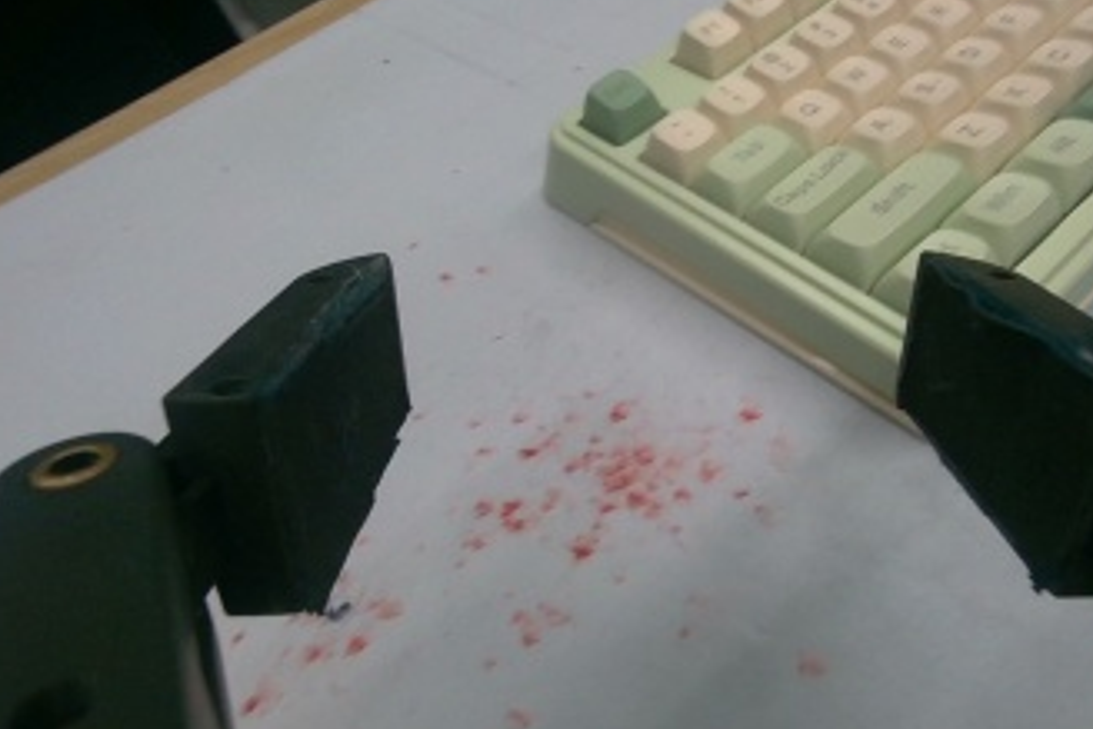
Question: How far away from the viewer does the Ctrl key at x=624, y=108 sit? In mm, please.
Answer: 201 mm.

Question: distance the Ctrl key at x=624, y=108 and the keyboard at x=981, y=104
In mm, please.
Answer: 92 mm.

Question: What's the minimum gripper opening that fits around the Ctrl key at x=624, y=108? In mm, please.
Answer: 19 mm.

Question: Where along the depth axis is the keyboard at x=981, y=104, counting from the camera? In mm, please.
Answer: 182 mm.

